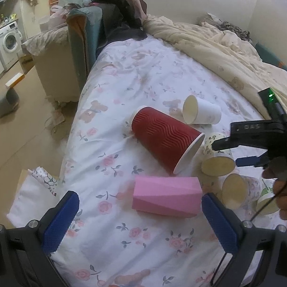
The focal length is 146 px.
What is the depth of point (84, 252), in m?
0.156
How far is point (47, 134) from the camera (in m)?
0.829
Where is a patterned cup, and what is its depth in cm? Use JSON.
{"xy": [239, 191], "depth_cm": 21.0}
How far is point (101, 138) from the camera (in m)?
0.261
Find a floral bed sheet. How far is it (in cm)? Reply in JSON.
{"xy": [151, 78], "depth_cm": 39.4}
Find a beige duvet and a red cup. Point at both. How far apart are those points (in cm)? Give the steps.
Beige duvet: at (221, 54), depth ≈ 46.8 cm
Red cup: at (163, 138), depth ≈ 22.9 cm
Gap in the image plane ≈ 53.2 cm
Depth gap = 46.8 − 22.9 = 23.9 cm
Straight-line distance = √(gap in the image plane² + depth gap²) = √(53.2² + 23.9²) = 58.3 cm
